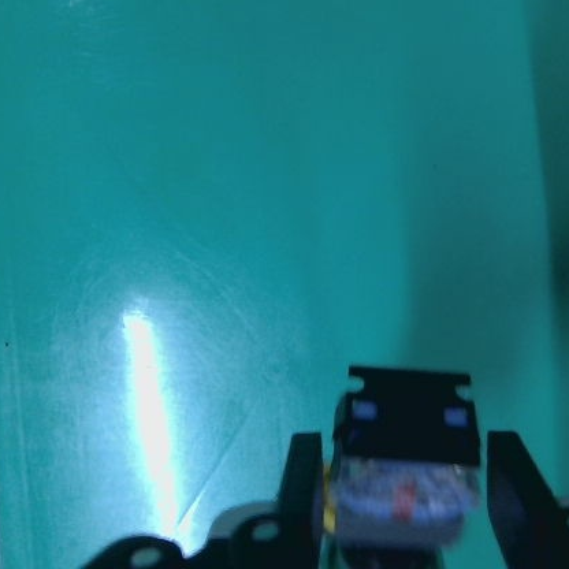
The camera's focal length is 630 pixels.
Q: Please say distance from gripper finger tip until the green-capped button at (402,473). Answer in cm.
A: 2.8
